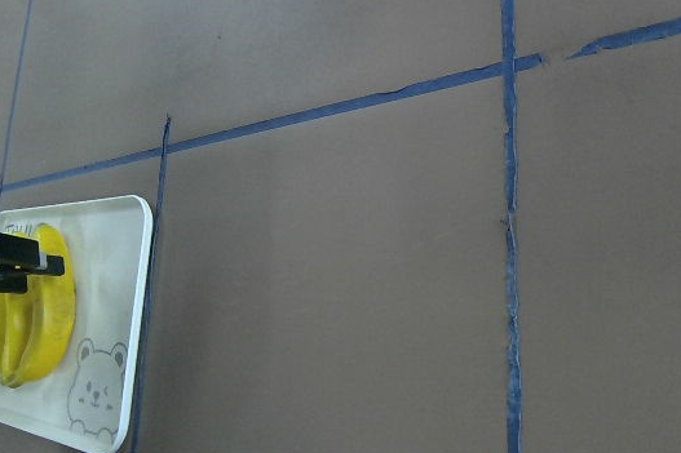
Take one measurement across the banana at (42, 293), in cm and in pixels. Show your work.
Physical span ~ 17.6 cm
Endpoints: (34, 379), (49, 226)
Span in the image = sqrt((49 - 34)**2 + (379 - 226)**2) = 154 px
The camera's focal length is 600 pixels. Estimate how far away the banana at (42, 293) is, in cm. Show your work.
Distance from the camera = focal length * physical span / span in the image = 600 * 17.6 / 154 = 68.6 cm
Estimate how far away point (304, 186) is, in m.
0.51
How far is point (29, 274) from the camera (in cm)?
63.0
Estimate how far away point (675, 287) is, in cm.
33.1
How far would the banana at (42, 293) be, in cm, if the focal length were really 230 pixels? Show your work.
Distance from the camera = focal length * physical span / span in the image = 230 * 17.6 / 154 = 26.3 cm
